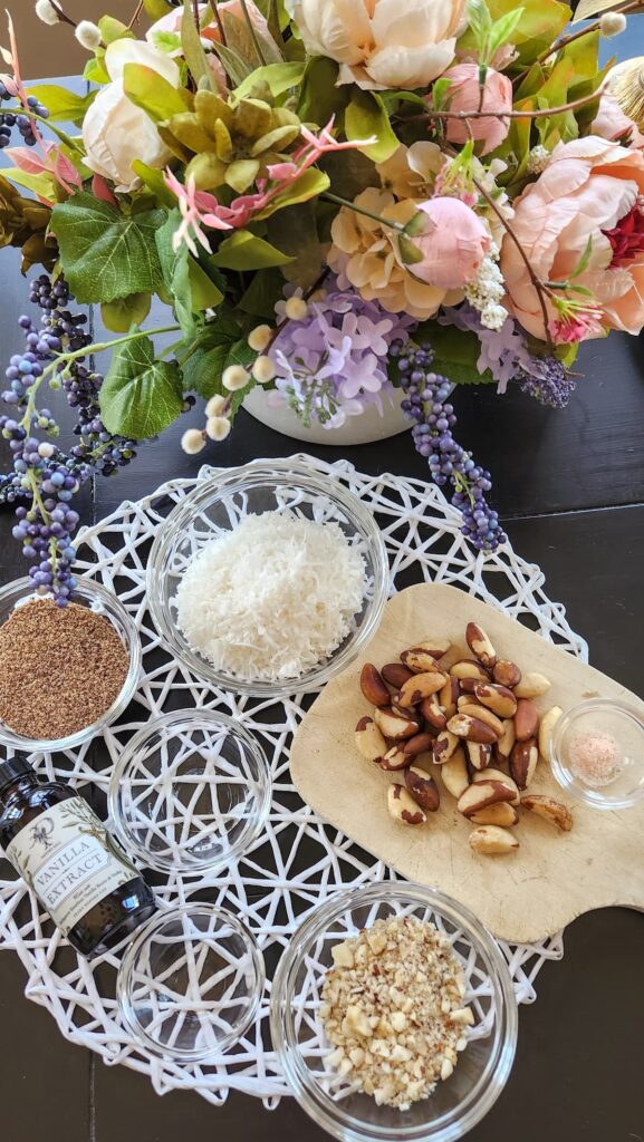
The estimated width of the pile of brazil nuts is 12.3 cm.
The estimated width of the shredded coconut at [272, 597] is 11.7 cm.
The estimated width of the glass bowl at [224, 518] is 14.9 cm.
